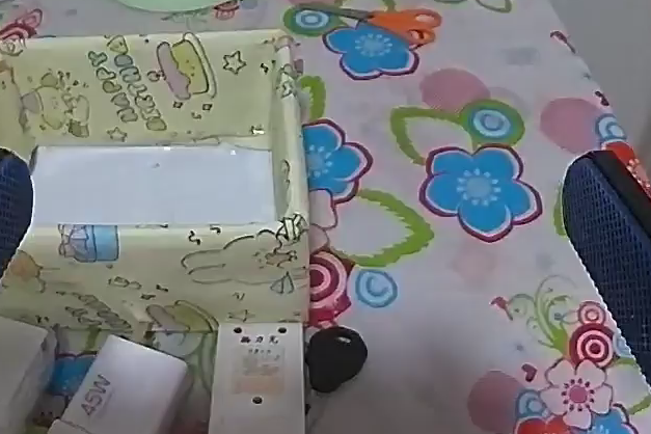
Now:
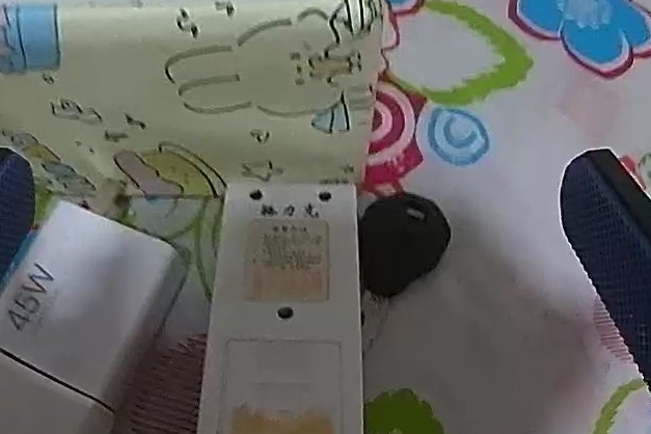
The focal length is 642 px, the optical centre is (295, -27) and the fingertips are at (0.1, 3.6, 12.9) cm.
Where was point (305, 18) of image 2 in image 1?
[261, 234]
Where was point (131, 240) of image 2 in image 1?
[158, 358]
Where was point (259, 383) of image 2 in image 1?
out of view
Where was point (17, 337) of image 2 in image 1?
[88, 419]
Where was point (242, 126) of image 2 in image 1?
[227, 290]
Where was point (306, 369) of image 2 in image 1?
[270, 432]
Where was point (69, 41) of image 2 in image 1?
[124, 247]
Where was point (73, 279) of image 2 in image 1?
[122, 383]
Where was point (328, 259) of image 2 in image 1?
[284, 369]
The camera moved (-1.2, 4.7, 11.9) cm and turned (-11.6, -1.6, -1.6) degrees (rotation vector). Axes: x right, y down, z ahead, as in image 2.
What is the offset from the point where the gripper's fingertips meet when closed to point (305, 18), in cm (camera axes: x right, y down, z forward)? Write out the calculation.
Same point in image 1: (261, 234)
Lens distortion: too large to triangulate
Depth ~ 15.9 cm
Right of the camera = (x - centre x) * depth / focal length = (305 - 295) * 15.9 / 642 = 0.2 cm
Down from the camera = (y - centre y) * depth / focal length = (18 - (-27)) * 15.9 / 642 = 1.1 cm
Offset = (right, down, depth) - fingertips = (0.2, 1.1, 15.9) - (0.1, 3.6, 12.9) = (0.1, -2.5, 3.0) cm
If I closed now, would that point be between the fingertips? no
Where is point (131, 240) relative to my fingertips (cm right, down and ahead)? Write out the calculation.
Same point in image 1: (158, 358)
Lens distortion: too large to triangulate
Depth ~ 18.4 cm
Right of the camera ~ -5.1 cm
Down from the camera ~ 8.4 cm
Offset = (right, down, depth) - fingertips = (-5.1, 8.4, 18.4) - (0.1, 3.6, 12.9) = (-5.2, 4.8, 5.5) cm
If I closed now, would that point be between the fingertips? no
